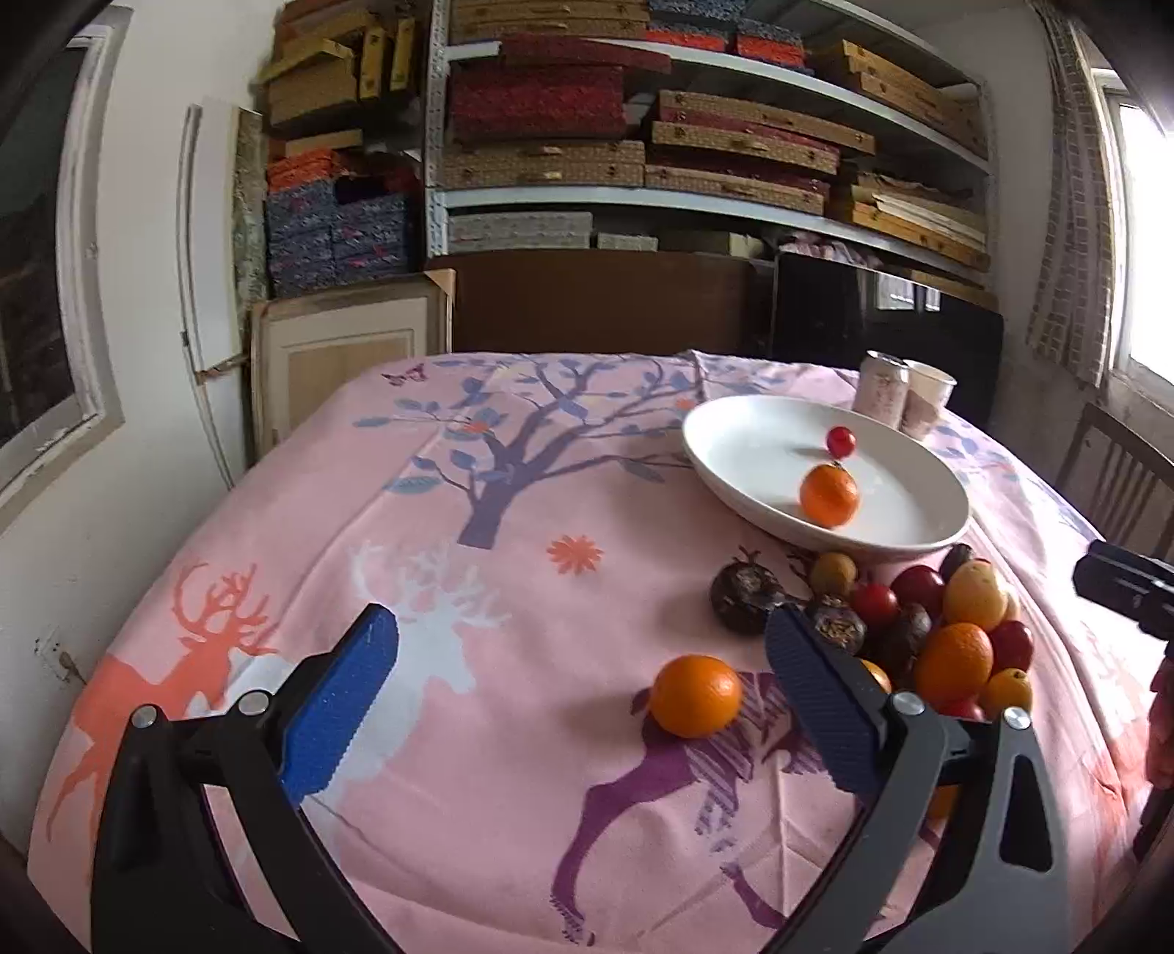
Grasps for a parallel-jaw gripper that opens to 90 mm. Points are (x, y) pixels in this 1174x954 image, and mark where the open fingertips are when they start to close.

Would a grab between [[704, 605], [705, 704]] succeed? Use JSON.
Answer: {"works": false, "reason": "finger_hits_object"}

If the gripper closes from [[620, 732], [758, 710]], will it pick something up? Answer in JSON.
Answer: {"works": true}

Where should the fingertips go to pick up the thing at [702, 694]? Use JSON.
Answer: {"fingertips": [[629, 686], [751, 734]]}

